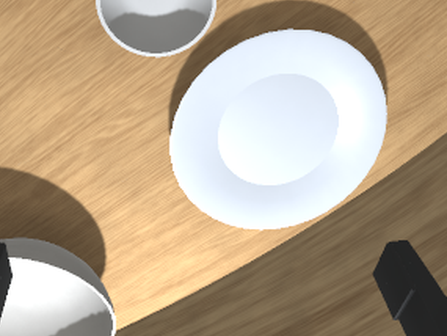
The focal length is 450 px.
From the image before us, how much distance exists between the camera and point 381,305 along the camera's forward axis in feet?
1.661

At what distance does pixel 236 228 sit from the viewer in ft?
1.583

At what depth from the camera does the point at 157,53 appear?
331mm

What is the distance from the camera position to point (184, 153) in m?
0.399
